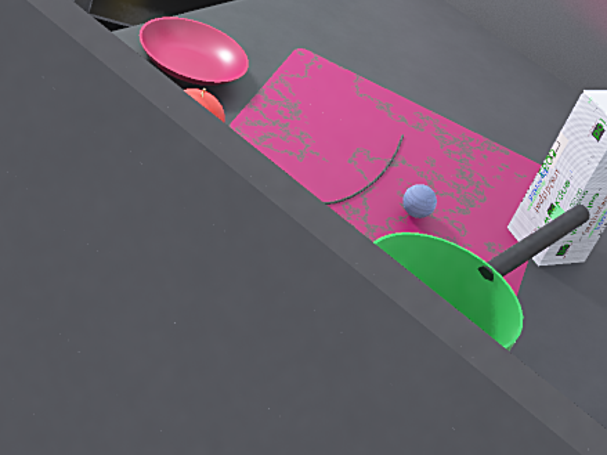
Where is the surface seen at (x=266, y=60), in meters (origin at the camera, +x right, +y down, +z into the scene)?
(-0.050, -0.222, 1.662)

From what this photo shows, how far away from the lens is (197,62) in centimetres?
158.9

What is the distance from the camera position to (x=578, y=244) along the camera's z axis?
1.51m

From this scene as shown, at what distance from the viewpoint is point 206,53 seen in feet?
5.29

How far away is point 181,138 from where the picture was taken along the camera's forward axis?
49.9cm

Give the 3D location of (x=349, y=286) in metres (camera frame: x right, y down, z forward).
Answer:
(0.017, 0.022, 0.469)

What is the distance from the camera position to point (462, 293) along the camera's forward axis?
132.3cm

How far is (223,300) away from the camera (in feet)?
1.68

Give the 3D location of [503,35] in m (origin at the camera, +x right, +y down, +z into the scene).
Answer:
(0.313, -0.300, 1.958)

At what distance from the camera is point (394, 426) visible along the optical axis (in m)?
0.48

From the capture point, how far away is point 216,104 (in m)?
1.42

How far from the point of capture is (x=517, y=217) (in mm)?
1526
